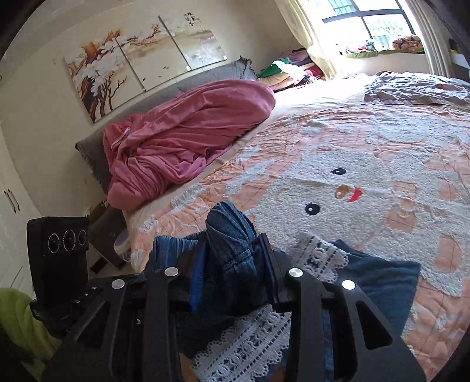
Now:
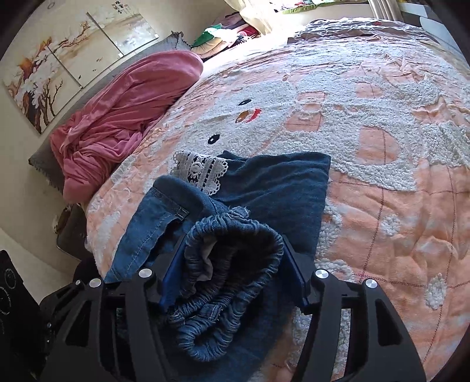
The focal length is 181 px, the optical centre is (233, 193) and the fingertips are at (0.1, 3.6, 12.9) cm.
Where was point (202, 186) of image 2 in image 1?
[319, 272]
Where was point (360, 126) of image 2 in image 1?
[440, 234]
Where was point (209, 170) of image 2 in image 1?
[329, 259]
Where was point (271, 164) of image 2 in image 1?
[383, 267]
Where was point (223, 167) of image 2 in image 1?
[344, 260]
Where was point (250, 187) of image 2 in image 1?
[363, 282]
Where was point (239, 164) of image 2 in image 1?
[356, 259]
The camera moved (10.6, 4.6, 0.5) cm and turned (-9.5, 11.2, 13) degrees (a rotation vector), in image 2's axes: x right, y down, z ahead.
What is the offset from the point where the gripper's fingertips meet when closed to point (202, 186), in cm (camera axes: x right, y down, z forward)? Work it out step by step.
In image 1: (319, 272)
Lens distortion: too large to triangulate
Depth by eye ≈ 17.4 cm
Right of the camera = (x - centre x) · depth / focal length = (202 - 233) · 17.4 / 181 = -3.0 cm
Down from the camera = (y - centre y) · depth / focal length = (186 - 193) · 17.4 / 181 = -0.7 cm
From the fingertips = (right, down, depth) - fingertips = (-3.0, -0.7, 17.4) - (0.1, 3.6, 12.9) = (-3.1, -4.3, 4.5) cm
Is that point where the fingertips would close? no
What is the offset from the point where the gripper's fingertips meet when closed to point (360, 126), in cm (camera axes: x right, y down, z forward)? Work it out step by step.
In image 1: (440, 234)
Lens distortion: too large to triangulate
Depth by eye ≈ 15.3 cm
Right of the camera ≈ 14.1 cm
Down from the camera ≈ -7.4 cm
From the fingertips = (right, down, depth) - fingertips = (14.1, -7.4, 15.3) - (0.1, 3.6, 12.9) = (14.0, -11.0, 2.4) cm
Is that point where the fingertips would close? no
